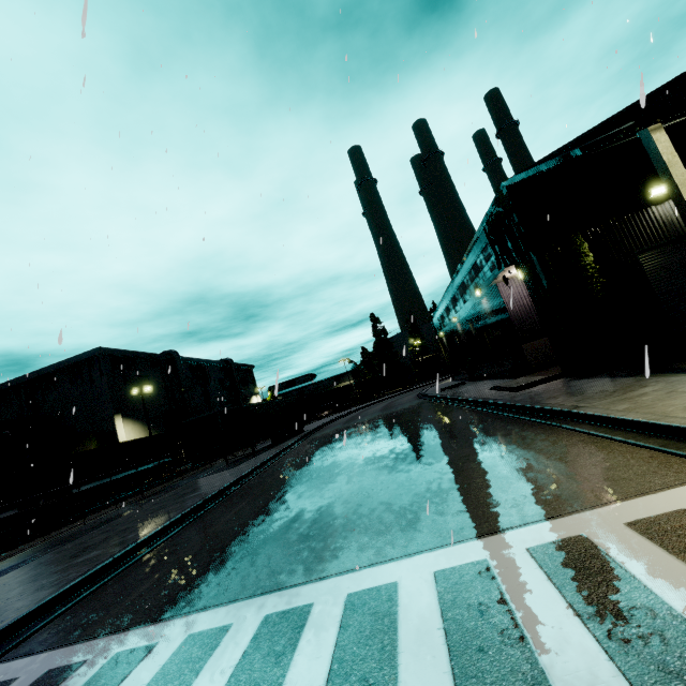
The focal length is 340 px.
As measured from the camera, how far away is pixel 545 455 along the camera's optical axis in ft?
21.5

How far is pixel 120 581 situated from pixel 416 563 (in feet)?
22.0

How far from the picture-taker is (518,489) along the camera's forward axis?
5398mm

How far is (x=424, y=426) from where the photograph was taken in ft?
48.9

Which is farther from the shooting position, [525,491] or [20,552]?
[20,552]

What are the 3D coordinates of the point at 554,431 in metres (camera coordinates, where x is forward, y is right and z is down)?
(7.88, 4.86, 2.03)

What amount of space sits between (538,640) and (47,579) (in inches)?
425

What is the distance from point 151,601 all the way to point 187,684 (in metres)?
2.89

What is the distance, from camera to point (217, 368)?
2522 inches

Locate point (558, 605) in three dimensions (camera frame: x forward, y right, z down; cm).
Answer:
(289, 182, 221)

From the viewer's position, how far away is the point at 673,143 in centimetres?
1252

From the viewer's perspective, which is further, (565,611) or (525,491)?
(525,491)

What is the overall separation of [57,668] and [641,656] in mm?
6525

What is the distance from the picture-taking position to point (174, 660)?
3.84 metres

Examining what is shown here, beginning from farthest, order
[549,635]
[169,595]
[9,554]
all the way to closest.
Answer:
[9,554], [169,595], [549,635]

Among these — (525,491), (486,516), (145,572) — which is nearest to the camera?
(486,516)

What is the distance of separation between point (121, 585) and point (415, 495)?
6.16 m

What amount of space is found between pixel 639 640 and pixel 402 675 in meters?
1.70

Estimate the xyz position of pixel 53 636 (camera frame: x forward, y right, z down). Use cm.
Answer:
(554, -468, 473)

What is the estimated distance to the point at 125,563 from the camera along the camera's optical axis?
26.8 ft

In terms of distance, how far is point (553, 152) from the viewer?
13.2 metres

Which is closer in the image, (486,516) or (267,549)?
(486,516)

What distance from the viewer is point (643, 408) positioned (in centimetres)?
651
